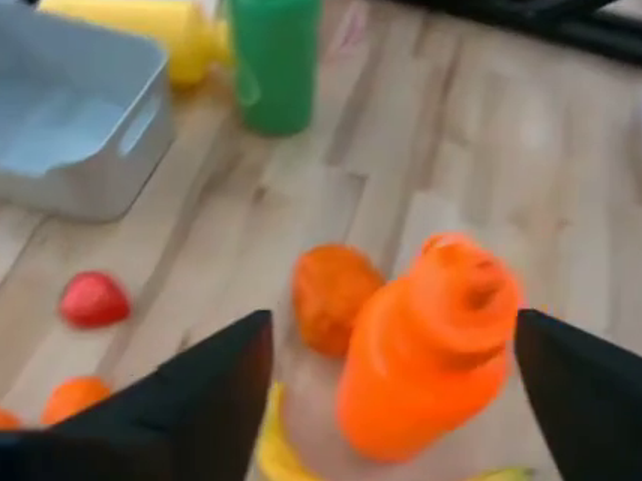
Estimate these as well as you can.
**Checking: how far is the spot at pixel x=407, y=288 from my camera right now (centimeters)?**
About 18.5 centimeters from the camera.

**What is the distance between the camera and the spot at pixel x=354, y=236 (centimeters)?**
The depth is 40.4 centimeters.

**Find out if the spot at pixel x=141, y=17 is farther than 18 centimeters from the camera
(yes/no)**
yes

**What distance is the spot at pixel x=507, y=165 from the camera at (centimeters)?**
45.5 centimeters from the camera.

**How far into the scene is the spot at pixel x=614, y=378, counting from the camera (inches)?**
The depth is 2.8 inches.

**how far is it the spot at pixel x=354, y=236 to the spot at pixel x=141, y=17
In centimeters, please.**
Approximately 27.0 centimeters.

